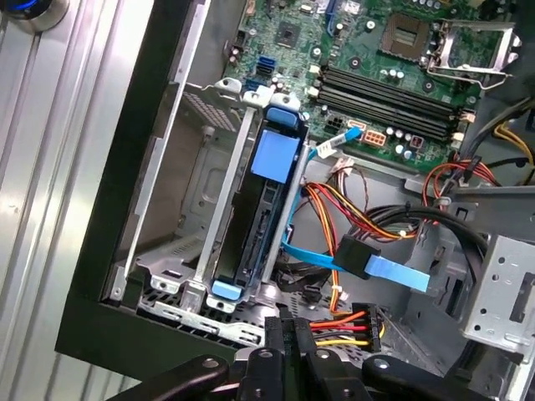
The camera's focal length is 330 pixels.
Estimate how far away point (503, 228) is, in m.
0.229
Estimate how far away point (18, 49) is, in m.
0.355
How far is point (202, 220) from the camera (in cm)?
35.0
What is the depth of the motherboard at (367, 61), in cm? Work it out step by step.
Real size: about 24.3 cm
Opposite edges: (241, 23), (479, 95)
Size in the image = sqrt((479 - 241)^2 + (95 - 23)^2) = 249 px
Distance from the camera = focal length * real size / size in the image = 330 * 24.3 / 249 = 32.2 cm
